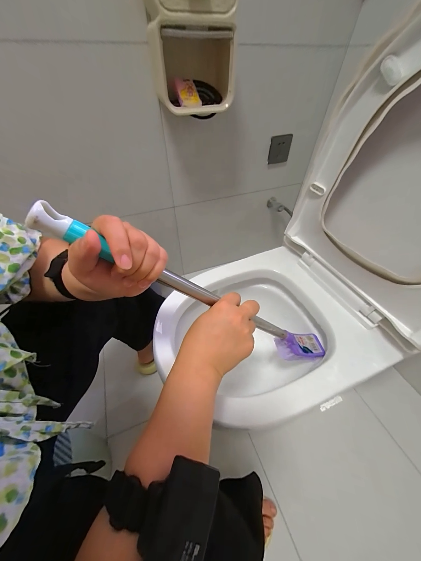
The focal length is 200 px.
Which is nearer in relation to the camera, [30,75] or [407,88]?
[407,88]

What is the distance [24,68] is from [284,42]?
33.25 inches

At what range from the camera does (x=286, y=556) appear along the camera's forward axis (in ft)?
1.549

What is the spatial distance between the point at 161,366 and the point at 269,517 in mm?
504

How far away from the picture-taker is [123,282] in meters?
0.204

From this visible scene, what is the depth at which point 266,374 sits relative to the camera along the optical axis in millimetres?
549

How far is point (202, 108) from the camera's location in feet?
1.636

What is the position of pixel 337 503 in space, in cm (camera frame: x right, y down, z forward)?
(35.1, 61.7, 55.6)

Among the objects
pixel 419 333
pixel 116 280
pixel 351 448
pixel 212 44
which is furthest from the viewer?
pixel 351 448

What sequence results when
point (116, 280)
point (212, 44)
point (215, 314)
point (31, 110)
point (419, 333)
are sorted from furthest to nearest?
1. point (31, 110)
2. point (212, 44)
3. point (419, 333)
4. point (215, 314)
5. point (116, 280)

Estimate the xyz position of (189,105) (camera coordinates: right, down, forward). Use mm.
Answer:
(-52, -428, 491)

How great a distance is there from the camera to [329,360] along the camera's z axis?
1.211ft

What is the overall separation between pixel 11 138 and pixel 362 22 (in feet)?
4.382

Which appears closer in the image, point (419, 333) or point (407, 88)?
point (407, 88)

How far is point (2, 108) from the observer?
0.806 meters

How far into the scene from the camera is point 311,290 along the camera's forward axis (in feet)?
1.621

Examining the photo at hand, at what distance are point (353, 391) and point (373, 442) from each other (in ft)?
0.467

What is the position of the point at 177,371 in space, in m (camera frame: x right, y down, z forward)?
(-0.037, 0.102, 0.224)

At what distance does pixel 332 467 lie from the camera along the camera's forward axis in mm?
618

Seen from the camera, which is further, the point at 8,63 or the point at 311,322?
the point at 8,63

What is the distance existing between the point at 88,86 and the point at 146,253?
0.854 meters

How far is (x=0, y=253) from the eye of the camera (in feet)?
0.785

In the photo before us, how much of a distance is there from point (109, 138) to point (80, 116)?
0.380ft
